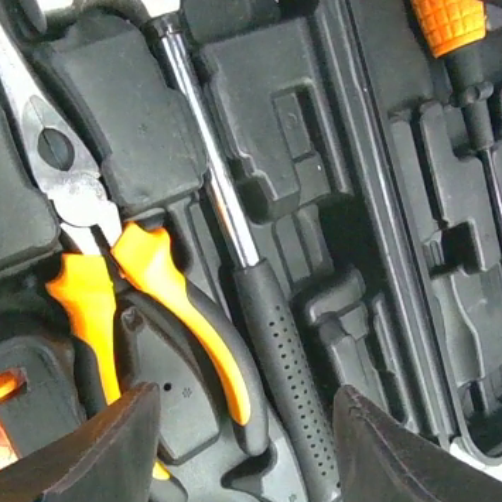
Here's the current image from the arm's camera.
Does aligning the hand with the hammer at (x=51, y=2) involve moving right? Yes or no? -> No.
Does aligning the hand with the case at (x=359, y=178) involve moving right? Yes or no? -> Yes.
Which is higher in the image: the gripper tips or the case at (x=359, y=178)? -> The case at (x=359, y=178).
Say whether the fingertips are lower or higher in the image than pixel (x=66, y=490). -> Higher.
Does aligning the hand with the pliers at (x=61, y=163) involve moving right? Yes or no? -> No.
